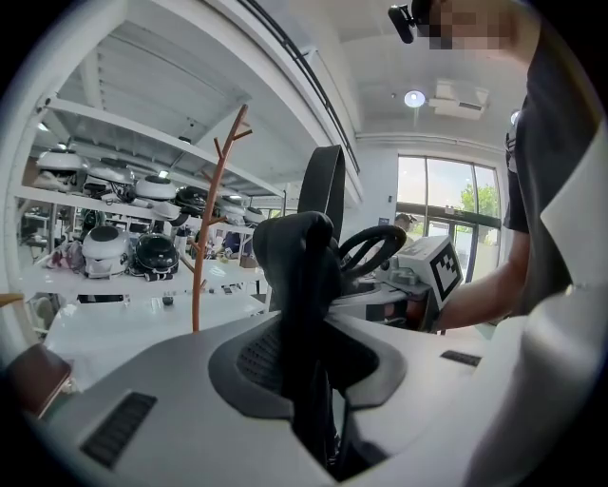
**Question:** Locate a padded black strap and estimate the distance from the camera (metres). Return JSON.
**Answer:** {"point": [296, 262], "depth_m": 0.09}

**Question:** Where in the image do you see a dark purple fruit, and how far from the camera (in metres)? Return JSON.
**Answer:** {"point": null, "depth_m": null}

